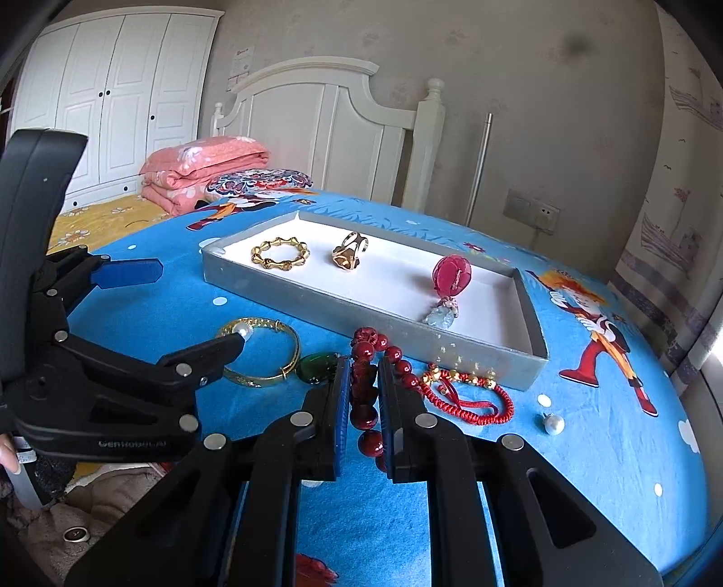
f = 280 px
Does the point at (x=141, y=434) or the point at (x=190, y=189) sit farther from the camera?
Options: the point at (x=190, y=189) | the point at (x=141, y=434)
the point at (x=190, y=189)
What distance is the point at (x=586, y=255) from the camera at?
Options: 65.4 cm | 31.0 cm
65.4 cm
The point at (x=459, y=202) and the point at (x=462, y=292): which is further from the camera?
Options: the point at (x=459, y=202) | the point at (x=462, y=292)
the point at (x=459, y=202)
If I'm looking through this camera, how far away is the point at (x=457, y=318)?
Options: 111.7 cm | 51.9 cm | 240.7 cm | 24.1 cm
24.1 cm
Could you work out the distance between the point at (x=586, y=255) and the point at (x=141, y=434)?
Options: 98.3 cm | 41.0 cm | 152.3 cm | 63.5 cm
98.3 cm
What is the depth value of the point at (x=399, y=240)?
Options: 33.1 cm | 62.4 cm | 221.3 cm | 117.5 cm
33.1 cm
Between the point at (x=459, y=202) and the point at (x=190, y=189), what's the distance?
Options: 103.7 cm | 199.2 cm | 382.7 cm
103.7 cm
